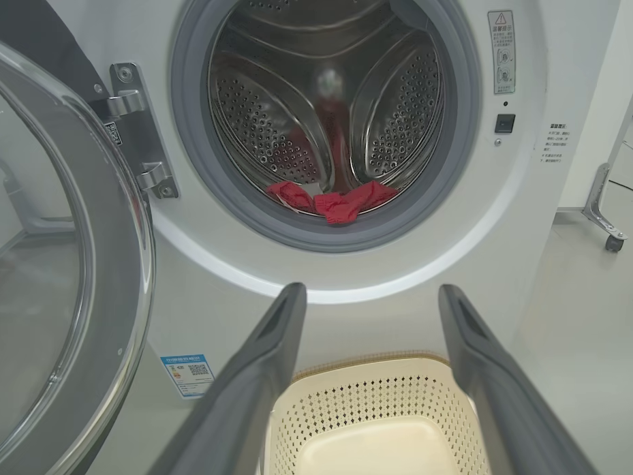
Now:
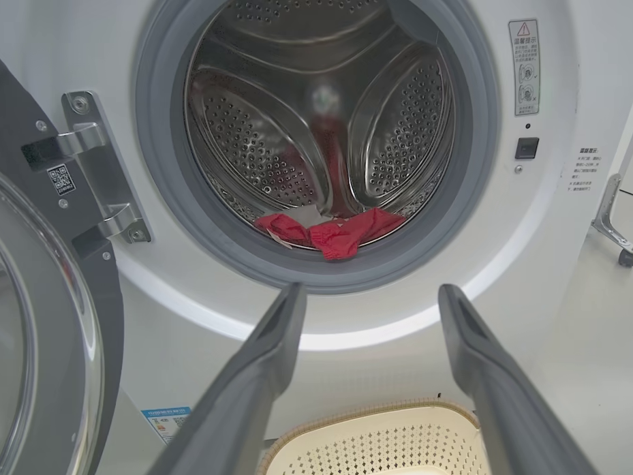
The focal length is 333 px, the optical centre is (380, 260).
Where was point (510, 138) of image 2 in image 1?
[489, 114]
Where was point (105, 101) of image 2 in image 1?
[145, 72]
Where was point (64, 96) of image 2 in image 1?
[112, 66]
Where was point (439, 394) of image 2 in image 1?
[427, 348]
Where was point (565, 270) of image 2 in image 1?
[541, 236]
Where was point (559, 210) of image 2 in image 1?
[533, 180]
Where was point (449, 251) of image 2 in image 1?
[437, 216]
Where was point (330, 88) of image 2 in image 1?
[334, 73]
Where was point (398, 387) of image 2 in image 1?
[390, 343]
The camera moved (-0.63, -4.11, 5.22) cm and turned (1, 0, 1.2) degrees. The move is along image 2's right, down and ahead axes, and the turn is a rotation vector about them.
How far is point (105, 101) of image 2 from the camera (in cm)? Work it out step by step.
Same point in image 1: (145, 72)
Lens distortion: too large to triangulate
Depth by eye ≈ 25.5 cm
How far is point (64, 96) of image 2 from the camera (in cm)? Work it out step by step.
Same point in image 1: (112, 66)
Lens distortion: too large to triangulate
Depth by eye ≈ 24.3 cm
